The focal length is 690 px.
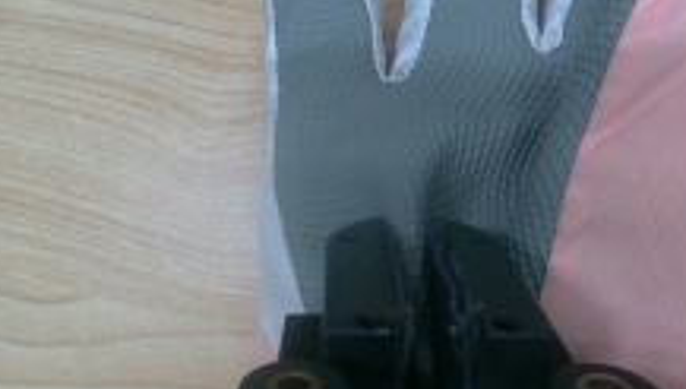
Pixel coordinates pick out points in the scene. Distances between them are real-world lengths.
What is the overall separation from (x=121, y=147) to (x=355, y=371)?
0.114 meters

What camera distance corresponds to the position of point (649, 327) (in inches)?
3.42

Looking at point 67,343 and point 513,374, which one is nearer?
point 513,374

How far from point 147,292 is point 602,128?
0.327 ft

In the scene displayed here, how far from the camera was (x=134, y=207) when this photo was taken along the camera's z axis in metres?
0.160

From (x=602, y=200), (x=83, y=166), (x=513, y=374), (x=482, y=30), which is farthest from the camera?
(x=83, y=166)

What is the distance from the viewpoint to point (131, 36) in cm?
18.5

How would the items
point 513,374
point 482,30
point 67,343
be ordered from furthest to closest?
1. point 67,343
2. point 482,30
3. point 513,374

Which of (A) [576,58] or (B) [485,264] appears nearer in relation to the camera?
(B) [485,264]

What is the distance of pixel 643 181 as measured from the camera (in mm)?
94

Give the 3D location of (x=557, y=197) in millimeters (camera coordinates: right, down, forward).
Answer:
(30, 1, 97)

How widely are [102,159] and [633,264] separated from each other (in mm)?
126

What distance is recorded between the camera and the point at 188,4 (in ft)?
0.609

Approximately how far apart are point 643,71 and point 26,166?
0.467 feet

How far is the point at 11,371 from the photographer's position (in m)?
0.147

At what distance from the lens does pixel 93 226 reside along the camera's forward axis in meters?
0.160

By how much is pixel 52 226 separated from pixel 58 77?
44mm

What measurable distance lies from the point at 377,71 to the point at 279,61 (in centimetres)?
2.0

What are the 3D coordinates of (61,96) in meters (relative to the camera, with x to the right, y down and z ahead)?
(-0.073, -0.025, 0.180)

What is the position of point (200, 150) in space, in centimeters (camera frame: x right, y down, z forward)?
(-3.4, -1.0, 16.4)

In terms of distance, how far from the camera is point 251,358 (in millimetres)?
138

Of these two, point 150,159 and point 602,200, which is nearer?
point 602,200

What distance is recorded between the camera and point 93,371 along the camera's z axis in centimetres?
14.3
